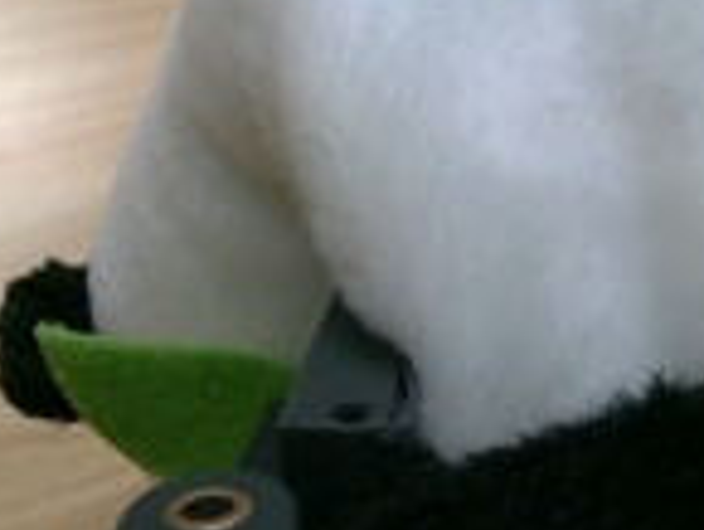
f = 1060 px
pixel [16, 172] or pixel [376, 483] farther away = pixel [16, 172]
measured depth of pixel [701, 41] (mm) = 87
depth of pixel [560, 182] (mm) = 90
